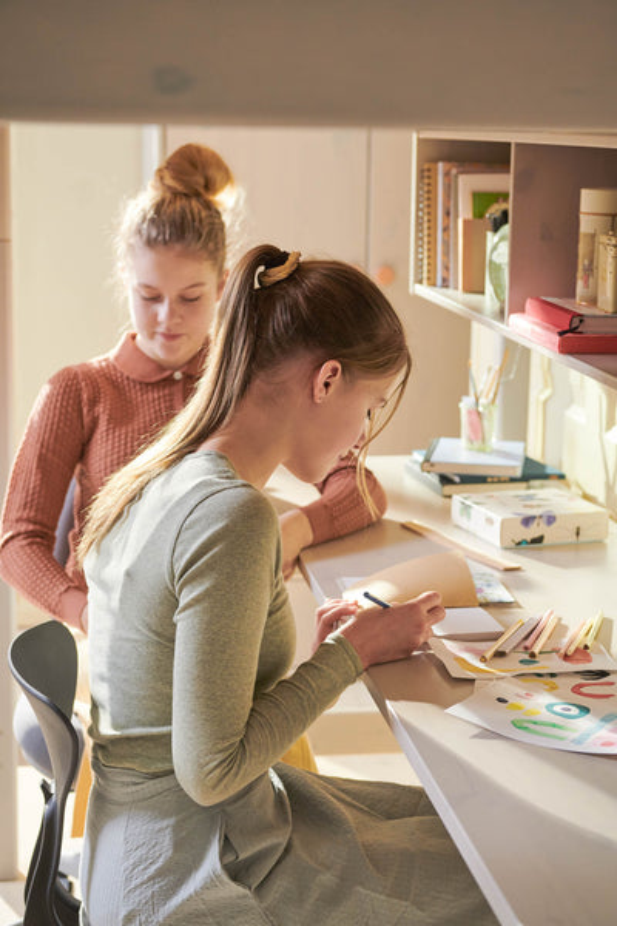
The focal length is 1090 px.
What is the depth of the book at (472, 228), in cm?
234.2
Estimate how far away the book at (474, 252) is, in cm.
228.7
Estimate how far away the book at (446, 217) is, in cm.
239.3
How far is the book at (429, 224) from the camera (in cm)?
245.8
